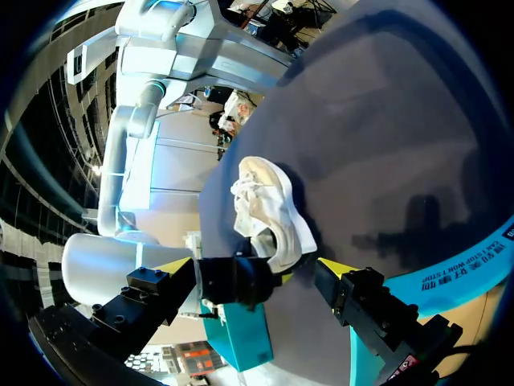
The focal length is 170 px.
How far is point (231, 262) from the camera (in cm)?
22.3
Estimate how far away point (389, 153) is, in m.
0.218
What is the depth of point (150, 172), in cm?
167.3
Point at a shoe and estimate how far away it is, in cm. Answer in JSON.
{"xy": [269, 212], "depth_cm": 31.7}
